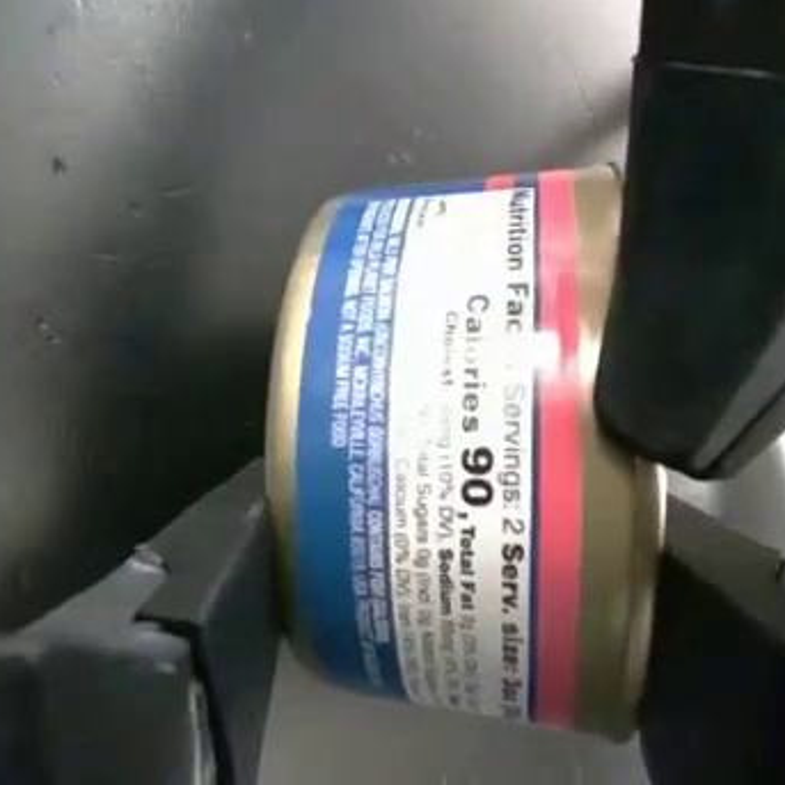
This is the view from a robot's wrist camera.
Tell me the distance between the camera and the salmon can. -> 77 mm
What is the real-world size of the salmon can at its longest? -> 64 mm
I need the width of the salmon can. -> 39 mm
